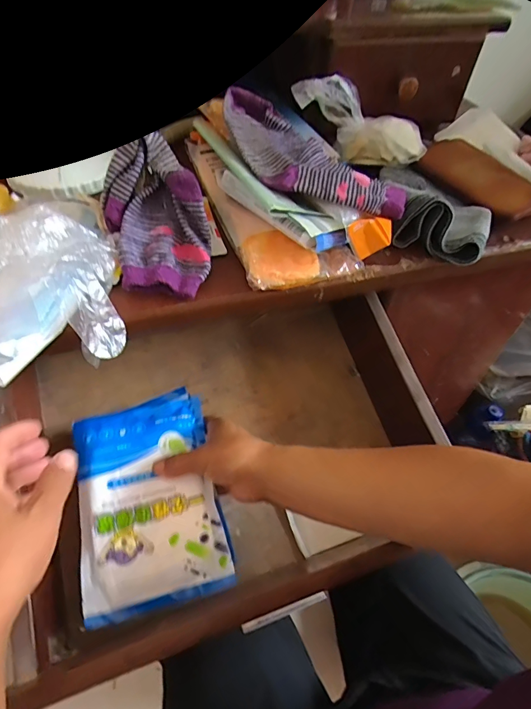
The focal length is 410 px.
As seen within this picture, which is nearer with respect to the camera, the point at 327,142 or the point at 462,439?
the point at 327,142

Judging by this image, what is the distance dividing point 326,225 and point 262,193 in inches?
2.44

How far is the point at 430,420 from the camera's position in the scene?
40.7 centimetres

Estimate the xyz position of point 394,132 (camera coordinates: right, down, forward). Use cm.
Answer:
(14.3, -24.5, 45.6)

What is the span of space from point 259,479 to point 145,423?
0.138 metres

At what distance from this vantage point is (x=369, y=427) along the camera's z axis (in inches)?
19.14

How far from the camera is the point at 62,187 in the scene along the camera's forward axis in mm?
422

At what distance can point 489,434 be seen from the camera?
783 mm

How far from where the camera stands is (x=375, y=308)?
1.475ft

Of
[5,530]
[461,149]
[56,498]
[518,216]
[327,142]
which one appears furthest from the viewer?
[327,142]

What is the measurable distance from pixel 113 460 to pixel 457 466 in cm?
29.5

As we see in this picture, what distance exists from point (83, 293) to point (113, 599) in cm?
25.2

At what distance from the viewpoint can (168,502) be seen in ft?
1.245

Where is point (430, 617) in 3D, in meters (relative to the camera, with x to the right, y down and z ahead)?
(0.170, 0.271, 0.426)

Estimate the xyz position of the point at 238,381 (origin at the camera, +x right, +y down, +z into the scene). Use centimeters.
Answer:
(-3.3, 3.3, 49.6)

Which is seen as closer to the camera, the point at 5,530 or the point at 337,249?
the point at 5,530

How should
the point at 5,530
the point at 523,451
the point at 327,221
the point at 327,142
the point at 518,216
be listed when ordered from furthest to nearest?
1. the point at 523,451
2. the point at 327,142
3. the point at 518,216
4. the point at 327,221
5. the point at 5,530

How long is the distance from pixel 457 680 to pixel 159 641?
29.9 centimetres

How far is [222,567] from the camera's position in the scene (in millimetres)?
363

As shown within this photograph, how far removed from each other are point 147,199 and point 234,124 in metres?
0.128

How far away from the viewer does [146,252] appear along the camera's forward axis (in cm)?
35.7

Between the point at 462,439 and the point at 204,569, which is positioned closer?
the point at 204,569

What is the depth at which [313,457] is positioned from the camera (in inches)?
13.09
